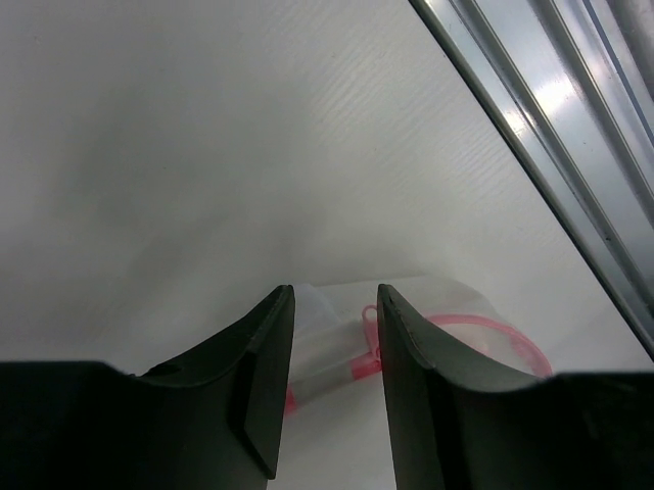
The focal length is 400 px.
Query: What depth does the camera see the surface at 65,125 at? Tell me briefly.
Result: The surface at 65,125 lies at roughly 17.8 cm from the camera.
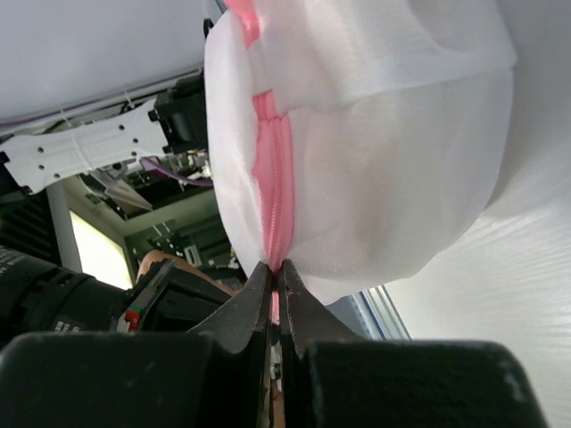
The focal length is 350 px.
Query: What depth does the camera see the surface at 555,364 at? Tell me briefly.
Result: The surface at 555,364 lies at roughly 17.0 cm from the camera.
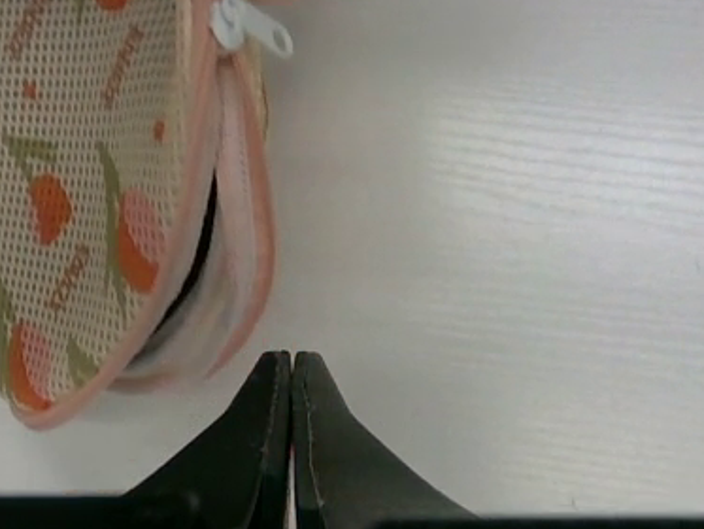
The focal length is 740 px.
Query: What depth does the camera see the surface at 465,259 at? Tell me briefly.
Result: The surface at 465,259 lies at roughly 26.1 cm from the camera.
